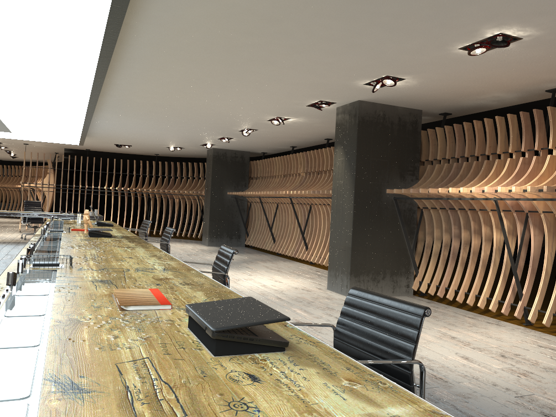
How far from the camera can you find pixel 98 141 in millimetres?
13818

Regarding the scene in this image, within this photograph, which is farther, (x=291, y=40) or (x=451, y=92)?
(x=451, y=92)

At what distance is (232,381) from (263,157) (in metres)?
13.2

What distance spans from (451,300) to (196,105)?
4836 mm

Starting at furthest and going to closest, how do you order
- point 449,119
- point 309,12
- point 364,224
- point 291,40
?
point 449,119 → point 364,224 → point 291,40 → point 309,12

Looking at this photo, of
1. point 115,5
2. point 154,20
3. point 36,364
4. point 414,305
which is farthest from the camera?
point 154,20

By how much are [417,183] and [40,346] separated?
21.4ft

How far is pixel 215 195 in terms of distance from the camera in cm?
1387

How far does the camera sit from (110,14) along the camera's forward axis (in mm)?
3517

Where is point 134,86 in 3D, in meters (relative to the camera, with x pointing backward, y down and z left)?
(-6.79, -1.70, 1.99)

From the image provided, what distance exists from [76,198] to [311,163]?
2385cm

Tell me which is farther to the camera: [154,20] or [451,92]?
[451,92]

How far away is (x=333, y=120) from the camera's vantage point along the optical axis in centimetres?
856

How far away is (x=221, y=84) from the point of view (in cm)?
640

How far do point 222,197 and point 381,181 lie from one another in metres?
7.54

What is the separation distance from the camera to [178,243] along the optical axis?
47.1 feet

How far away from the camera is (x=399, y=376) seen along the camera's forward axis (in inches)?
73.8

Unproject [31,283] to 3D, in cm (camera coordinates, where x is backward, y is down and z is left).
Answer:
(-248, 38, 125)

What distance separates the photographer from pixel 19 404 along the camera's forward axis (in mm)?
1066

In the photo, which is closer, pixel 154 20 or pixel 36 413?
pixel 36 413

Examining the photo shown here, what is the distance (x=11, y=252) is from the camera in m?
9.95

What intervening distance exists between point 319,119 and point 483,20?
4.73 metres

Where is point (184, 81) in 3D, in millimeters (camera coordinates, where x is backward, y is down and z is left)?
(-6333, -1653, 1212)
